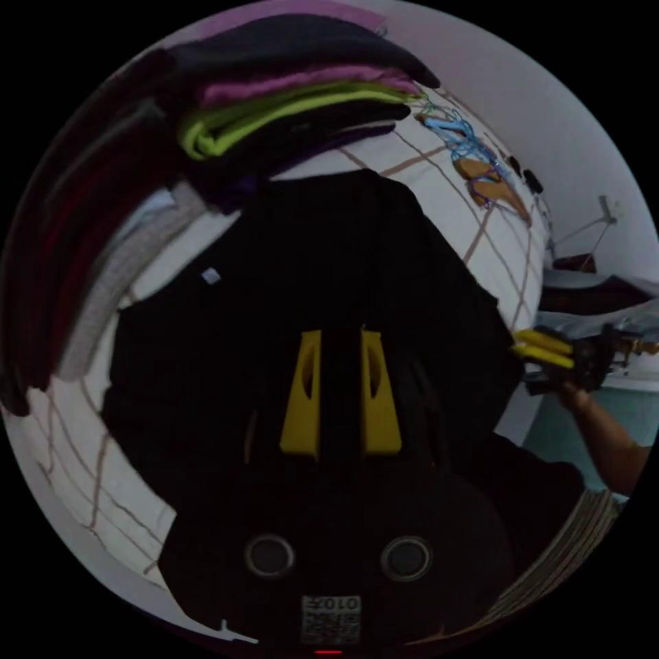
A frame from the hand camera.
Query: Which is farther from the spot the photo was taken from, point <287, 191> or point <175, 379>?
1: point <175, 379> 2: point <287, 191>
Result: 2
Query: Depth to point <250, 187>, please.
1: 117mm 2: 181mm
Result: 2
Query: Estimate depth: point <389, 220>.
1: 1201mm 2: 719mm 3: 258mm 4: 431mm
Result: 3
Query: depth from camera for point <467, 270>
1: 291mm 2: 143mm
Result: 1
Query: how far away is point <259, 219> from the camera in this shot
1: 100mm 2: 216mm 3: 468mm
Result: 2
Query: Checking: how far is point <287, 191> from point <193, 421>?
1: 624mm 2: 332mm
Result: 2
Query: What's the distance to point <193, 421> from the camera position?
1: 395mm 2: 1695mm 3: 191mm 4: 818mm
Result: 3
